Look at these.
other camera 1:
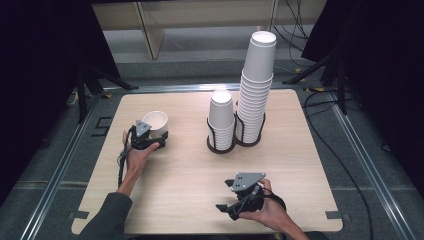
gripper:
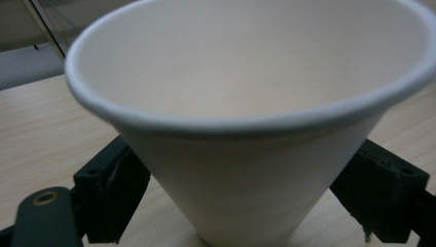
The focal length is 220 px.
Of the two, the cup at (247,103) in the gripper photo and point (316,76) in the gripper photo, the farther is the cup at (247,103) in the gripper photo.
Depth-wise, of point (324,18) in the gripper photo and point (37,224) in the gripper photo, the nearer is point (37,224) in the gripper photo.
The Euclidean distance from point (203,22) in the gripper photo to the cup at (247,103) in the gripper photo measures 43 mm.
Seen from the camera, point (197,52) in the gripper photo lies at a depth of 100 mm.
